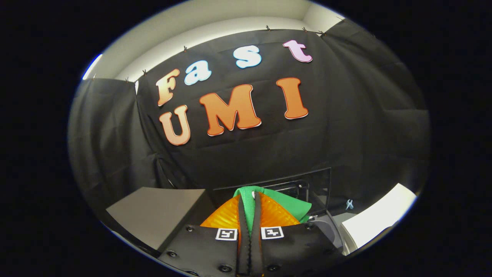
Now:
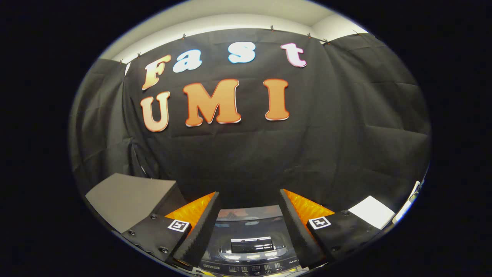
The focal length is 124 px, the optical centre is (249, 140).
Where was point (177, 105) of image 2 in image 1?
[196, 117]
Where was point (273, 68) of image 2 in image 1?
[282, 67]
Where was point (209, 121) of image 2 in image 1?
[230, 129]
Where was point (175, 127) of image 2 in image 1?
[198, 139]
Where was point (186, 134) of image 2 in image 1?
[210, 144]
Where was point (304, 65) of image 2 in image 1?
[311, 60]
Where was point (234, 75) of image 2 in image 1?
[246, 80]
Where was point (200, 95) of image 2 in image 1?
[217, 104]
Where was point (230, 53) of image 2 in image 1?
[236, 59]
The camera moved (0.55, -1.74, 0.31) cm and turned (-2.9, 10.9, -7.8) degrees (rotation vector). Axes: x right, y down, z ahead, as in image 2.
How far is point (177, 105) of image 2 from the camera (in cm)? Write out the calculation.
In image 1: (196, 117)
Lens distortion: too large to triangulate
Depth: about 73.4 cm
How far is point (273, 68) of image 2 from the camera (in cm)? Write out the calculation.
In image 1: (282, 67)
Lens distortion: too large to triangulate
Depth: about 72.4 cm
